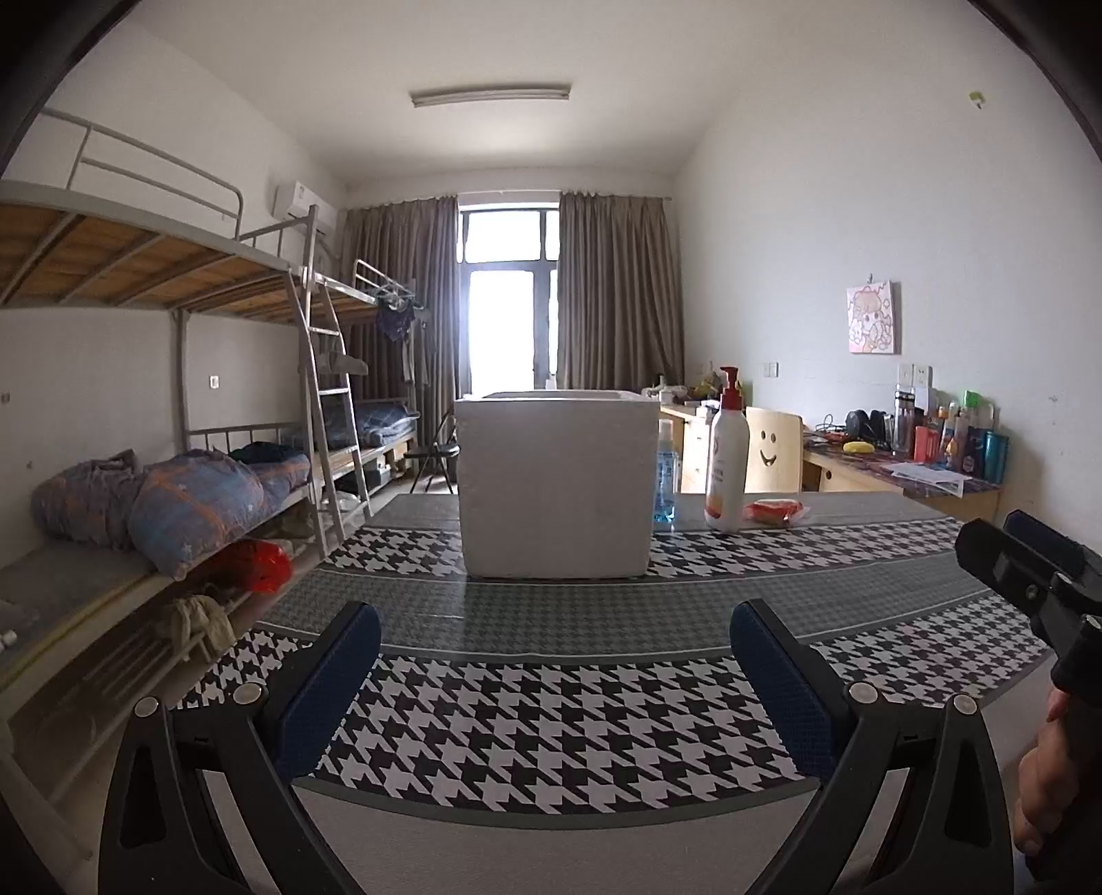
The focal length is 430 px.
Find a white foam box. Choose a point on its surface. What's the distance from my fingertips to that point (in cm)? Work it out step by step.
Where the fingertips would meet: pixel (554, 590), depth: about 13.1 cm
White foam box: pixel (556, 470), depth: about 35.6 cm
Forward = object depth - fingertip depth = 35.6 - 13.1 = 22.5 cm
Right of the fingertips: about 0.2 cm
Down from the fingertips: about -4.2 cm
Total distance = sqrt(forward^2 + right^2 + down^2) = sqrt(22.5^2 + 0.2^2 + (-4.2)^2) = 22.9 cm
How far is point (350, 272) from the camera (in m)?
3.54
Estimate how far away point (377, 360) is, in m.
3.73
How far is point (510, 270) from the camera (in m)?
3.79
